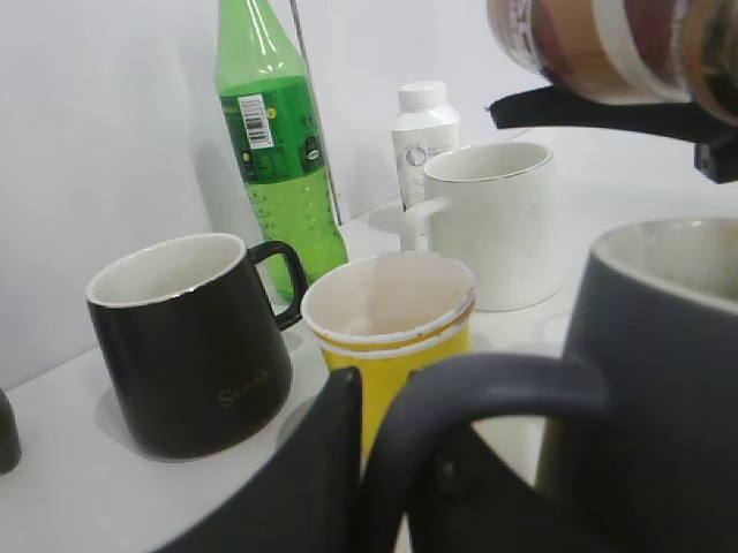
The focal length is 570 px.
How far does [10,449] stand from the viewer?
301 millimetres

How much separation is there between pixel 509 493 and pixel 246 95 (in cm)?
32.9

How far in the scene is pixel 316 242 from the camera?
405mm

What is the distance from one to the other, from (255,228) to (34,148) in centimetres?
17.8

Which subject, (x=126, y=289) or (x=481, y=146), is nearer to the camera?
(x=126, y=289)

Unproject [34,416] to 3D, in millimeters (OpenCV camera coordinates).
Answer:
(-203, 97, 347)

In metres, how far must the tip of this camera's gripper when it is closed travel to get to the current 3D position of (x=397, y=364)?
0.084

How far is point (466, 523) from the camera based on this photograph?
66 mm

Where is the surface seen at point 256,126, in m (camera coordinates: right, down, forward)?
(-0.073, -0.084, 0.364)

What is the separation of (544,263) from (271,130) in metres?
0.193

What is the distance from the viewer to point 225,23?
0.364 m

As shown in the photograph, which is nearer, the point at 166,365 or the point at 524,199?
the point at 166,365

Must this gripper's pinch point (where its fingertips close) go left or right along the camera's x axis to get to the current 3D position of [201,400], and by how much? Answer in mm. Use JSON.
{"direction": "left", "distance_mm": 82}

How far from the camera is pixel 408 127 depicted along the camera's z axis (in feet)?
1.536

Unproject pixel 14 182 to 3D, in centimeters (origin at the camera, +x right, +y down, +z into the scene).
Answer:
(-22.7, -4.8, 36.6)

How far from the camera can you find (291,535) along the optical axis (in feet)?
0.209

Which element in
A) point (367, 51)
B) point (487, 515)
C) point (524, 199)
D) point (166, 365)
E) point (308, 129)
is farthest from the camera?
point (367, 51)

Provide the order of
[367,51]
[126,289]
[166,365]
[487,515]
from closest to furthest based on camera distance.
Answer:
[487,515]
[166,365]
[126,289]
[367,51]

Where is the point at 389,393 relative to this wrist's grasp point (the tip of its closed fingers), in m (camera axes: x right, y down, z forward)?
(0.005, 0.019, 0.091)

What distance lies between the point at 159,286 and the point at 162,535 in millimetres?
129

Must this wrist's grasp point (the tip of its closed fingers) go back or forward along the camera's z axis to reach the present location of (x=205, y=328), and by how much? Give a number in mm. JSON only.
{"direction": "forward", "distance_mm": 144}

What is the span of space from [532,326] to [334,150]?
0.282 m

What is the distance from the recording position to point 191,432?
277 mm

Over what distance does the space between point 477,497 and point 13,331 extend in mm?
398

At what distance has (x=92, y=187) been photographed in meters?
0.399

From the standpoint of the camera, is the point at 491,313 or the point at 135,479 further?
the point at 491,313

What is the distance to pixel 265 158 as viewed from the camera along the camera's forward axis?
37.3cm
